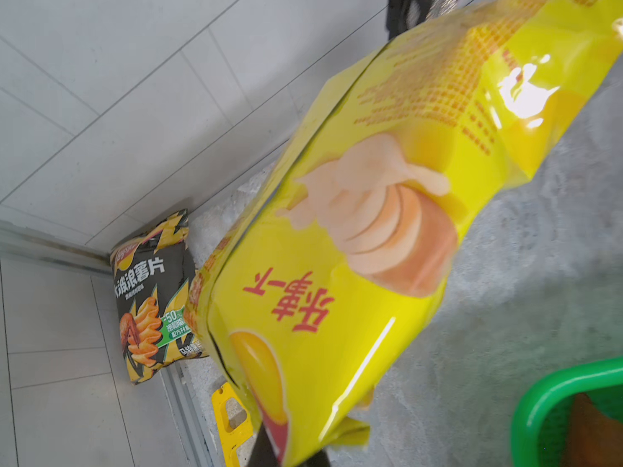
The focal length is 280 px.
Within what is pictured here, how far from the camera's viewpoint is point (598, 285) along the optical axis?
32.7cm

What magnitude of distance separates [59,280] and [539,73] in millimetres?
470

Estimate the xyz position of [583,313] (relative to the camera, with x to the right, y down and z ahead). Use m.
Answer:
(0.293, 0.081, 0.323)

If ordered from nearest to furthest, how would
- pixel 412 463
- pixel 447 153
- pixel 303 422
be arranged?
pixel 303 422 → pixel 447 153 → pixel 412 463

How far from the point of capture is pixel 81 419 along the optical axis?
28.1 cm

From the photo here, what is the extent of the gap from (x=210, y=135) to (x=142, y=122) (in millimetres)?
94

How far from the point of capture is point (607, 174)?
35.5 cm

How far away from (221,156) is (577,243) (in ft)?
1.585

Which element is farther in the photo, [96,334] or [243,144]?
[243,144]

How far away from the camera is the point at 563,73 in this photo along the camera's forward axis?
0.325ft

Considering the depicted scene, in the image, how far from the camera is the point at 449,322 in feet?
1.131

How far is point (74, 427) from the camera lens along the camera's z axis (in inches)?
10.68

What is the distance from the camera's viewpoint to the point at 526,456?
0.226 meters

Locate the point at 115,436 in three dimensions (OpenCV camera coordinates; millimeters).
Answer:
(-233, 226, 307)

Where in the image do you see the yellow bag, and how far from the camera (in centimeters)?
(380,199), 8.2 centimeters

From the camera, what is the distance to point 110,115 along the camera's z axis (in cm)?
33.8

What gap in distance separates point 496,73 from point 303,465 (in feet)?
0.389

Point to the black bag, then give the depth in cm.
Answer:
(154, 295), 36.8 cm

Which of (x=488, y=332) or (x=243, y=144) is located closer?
(x=488, y=332)
